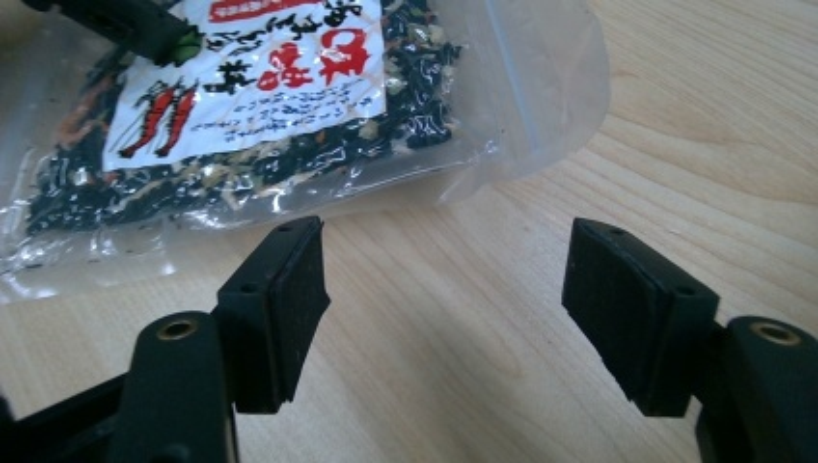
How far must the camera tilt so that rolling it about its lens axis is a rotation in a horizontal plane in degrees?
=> ~25°
